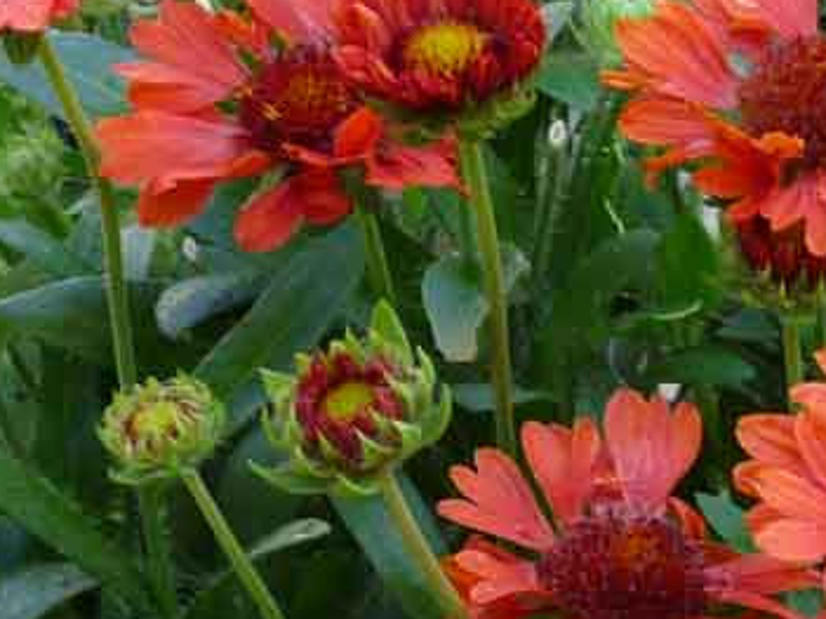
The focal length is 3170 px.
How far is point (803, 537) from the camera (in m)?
0.428
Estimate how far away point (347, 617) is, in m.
0.560
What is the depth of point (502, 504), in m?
0.495
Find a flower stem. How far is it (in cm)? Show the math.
Location: (109, 215)
Edge pixels: (43, 31), (137, 380)
Size in pixels = sqrt((137 - 43)**2 + (380 - 31)**2) = 361 px
True size ~ 6.0 cm
Depth = focal length * true size / size in pixels = 3170 * 6.0 / 361 = 52.7 cm
